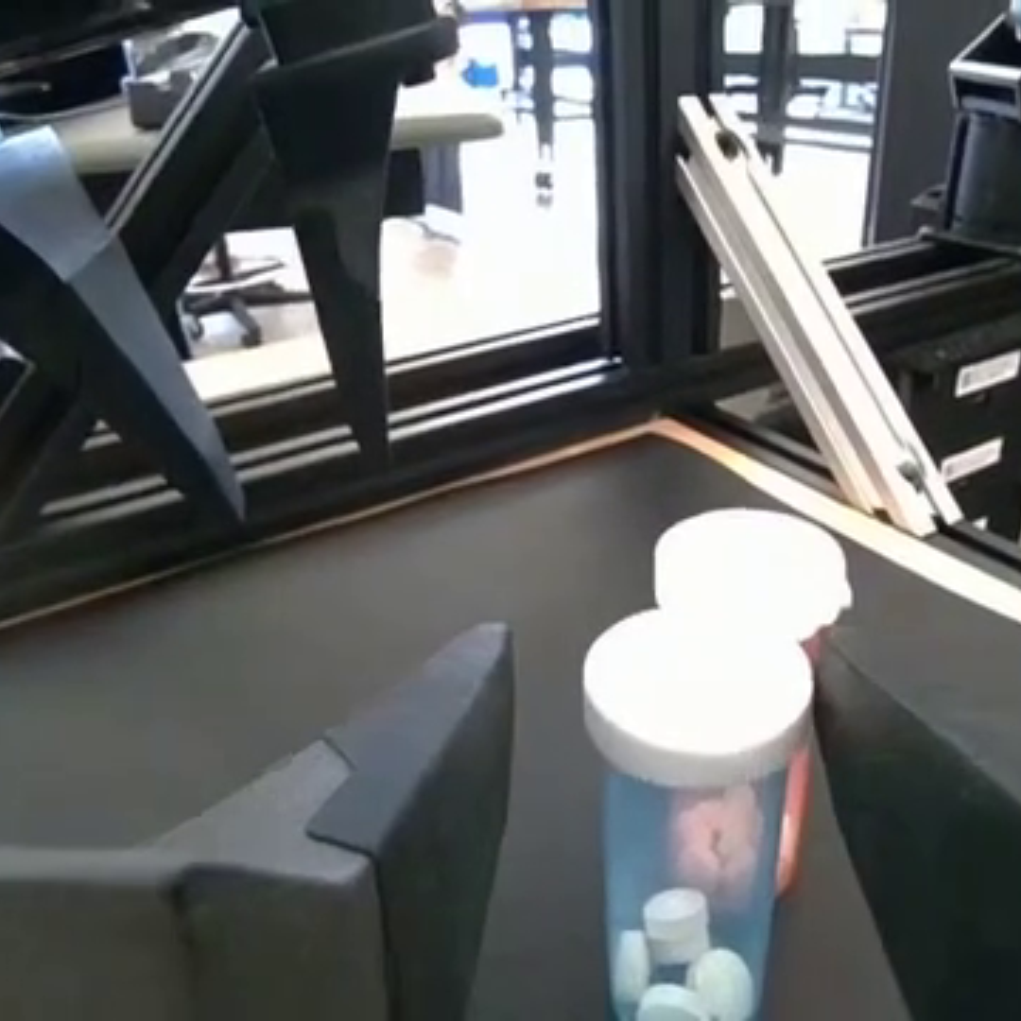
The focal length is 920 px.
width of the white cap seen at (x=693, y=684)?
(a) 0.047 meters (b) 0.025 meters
b
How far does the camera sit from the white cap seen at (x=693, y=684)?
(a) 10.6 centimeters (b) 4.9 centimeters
a
